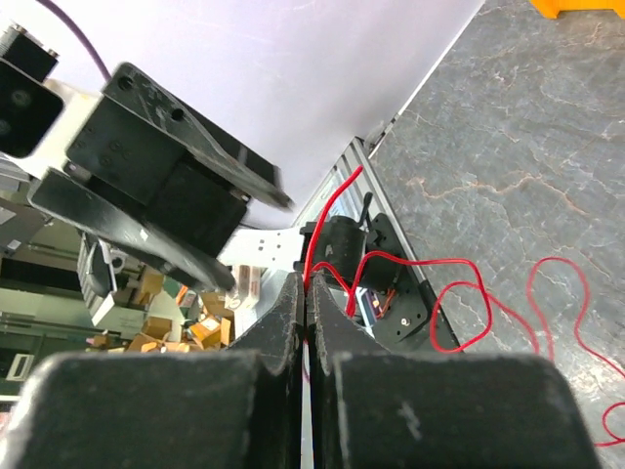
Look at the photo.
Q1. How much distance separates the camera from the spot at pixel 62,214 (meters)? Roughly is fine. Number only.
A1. 0.19

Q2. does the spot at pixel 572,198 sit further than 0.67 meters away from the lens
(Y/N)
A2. N

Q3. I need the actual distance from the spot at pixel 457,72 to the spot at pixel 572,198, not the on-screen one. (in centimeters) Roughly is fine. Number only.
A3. 28

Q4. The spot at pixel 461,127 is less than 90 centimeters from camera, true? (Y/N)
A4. Y

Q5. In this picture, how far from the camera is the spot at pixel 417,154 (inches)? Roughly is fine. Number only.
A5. 23

